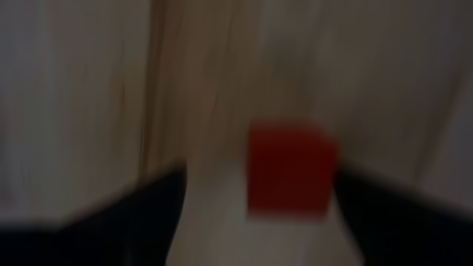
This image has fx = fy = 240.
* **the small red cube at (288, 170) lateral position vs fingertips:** right 0.7 centimetres
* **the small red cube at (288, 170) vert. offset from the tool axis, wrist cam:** up 1.7 centimetres
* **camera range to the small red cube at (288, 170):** 8.1 centimetres
